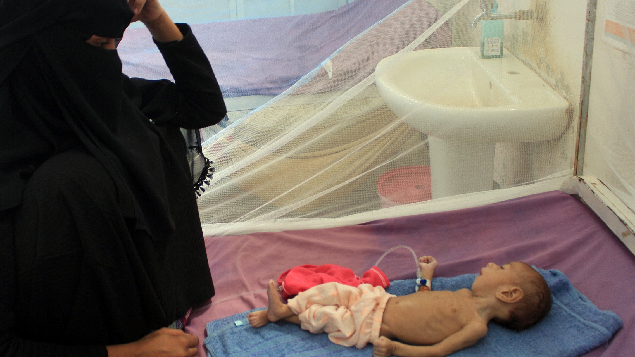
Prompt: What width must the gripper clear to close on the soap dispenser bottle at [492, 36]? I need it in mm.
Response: ~55 mm

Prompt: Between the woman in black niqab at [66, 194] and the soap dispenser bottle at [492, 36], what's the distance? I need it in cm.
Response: ~123 cm

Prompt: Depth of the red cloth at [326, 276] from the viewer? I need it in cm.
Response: ~143 cm

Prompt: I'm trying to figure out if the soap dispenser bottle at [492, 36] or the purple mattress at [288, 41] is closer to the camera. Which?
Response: The soap dispenser bottle

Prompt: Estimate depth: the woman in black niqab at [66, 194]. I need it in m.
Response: ~1.11 m

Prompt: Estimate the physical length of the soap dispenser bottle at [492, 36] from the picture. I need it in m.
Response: ~0.15 m

